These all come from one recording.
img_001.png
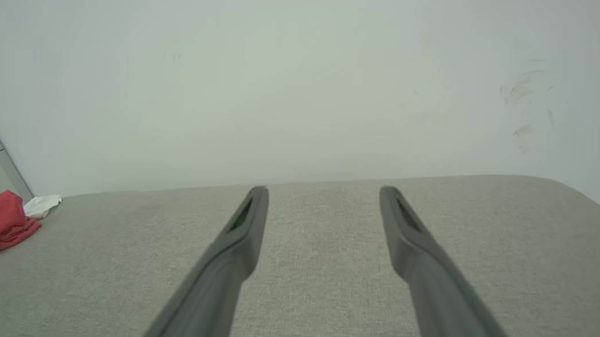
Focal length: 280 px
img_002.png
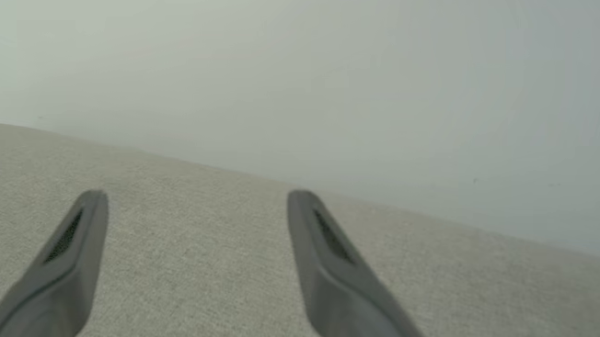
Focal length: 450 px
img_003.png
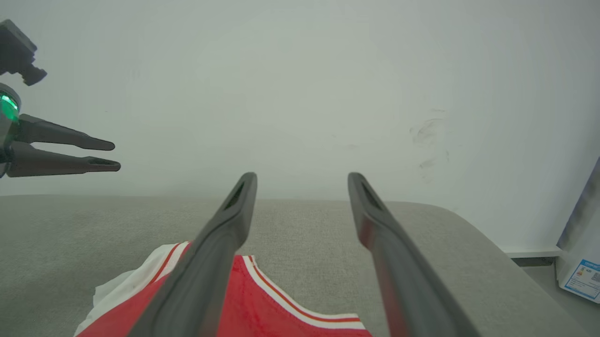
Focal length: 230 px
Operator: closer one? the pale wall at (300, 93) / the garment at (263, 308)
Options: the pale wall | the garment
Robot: the garment
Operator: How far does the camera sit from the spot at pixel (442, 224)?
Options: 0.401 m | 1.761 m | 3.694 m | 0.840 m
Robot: 0.401 m
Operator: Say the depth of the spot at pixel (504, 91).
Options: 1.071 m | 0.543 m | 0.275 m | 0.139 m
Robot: 0.543 m
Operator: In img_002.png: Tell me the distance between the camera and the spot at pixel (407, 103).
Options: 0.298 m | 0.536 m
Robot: 0.536 m
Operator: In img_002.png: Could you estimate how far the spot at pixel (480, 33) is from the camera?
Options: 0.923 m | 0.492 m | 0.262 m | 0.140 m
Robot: 0.492 m
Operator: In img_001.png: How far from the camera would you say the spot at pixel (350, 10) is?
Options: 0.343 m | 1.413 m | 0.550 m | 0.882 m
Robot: 0.550 m
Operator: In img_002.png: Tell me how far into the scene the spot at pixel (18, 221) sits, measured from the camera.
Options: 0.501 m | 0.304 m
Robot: 0.304 m
